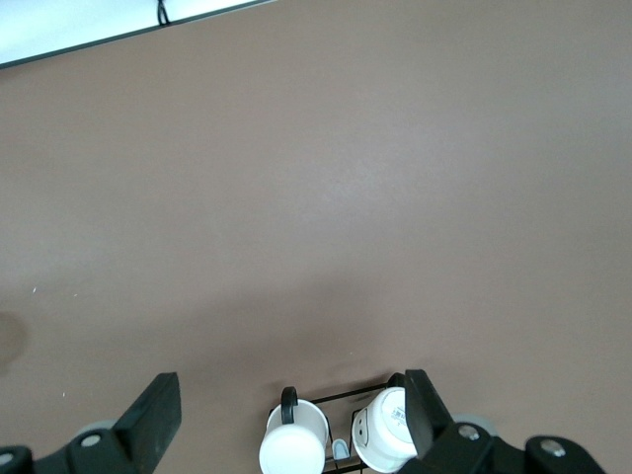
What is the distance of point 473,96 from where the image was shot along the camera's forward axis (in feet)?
2.045

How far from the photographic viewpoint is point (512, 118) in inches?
24.58

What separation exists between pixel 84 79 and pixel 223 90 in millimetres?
233

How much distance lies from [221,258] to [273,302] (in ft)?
0.373

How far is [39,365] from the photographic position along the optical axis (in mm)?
650

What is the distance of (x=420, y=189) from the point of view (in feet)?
2.071

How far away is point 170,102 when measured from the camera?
62.7cm

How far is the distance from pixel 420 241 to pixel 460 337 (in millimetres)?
177

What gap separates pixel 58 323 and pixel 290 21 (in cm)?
63.9

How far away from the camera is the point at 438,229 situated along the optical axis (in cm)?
63.4

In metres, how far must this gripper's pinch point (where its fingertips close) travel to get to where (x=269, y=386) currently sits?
0.529

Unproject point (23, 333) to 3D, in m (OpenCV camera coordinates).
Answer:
(-0.504, 0.162, 0.646)

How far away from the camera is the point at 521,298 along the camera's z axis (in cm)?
63.9

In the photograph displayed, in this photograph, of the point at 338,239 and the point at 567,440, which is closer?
the point at 567,440

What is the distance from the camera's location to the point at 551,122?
0.624 meters

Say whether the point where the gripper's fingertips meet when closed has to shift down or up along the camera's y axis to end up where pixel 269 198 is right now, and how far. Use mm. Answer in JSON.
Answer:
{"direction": "up", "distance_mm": 125}

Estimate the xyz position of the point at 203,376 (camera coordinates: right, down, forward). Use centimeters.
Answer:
(-19.6, 23.6, 65.0)

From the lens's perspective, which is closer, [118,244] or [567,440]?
[567,440]

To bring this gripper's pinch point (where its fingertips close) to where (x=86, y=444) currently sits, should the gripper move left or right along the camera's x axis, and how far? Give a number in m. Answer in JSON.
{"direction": "left", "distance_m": 0.051}

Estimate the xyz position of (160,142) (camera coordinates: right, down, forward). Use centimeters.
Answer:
(-26.2, -15.9, 63.1)

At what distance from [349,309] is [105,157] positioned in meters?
0.480

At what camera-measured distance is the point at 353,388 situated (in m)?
0.650

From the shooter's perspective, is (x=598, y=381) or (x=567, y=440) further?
(x=598, y=381)

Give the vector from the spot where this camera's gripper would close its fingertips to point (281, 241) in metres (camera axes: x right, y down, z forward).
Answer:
(-0.050, -0.055, 0.474)

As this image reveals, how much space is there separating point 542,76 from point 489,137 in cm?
13.2
